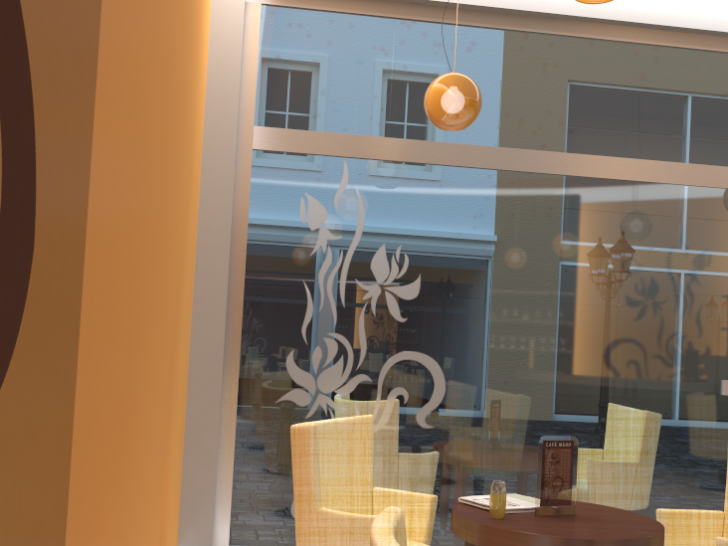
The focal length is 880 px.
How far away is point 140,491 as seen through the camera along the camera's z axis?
2364 mm

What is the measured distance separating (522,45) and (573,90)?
43cm

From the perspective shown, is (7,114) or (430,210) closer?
(7,114)

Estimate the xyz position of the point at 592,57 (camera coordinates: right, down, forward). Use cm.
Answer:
(147, -139, 578)

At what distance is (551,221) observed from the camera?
5.66 m

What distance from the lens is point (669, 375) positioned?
5716 mm

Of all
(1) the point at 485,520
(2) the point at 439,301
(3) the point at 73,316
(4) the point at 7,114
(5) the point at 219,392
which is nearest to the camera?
(4) the point at 7,114

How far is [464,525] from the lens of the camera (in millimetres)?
3544

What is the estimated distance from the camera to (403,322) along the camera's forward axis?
5466 mm

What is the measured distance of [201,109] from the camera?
4831mm

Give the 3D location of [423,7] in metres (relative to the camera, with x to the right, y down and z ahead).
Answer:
(0.37, -1.66, 5.61)

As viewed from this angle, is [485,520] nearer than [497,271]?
Yes

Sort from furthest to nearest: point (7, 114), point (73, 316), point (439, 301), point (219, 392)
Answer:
point (439, 301) > point (219, 392) > point (73, 316) > point (7, 114)

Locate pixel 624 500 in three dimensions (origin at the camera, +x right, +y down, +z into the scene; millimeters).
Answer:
(1656, 1451, 5610)

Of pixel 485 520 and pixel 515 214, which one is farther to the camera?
pixel 515 214

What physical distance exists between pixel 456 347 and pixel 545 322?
597 mm

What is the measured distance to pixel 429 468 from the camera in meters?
5.43

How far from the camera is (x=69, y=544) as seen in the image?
1.23m

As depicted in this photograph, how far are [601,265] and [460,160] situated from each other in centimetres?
113

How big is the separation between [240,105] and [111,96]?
4066 mm

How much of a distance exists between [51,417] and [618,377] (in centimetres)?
505

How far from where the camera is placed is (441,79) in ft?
14.9

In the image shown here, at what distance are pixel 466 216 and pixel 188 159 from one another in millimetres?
2264
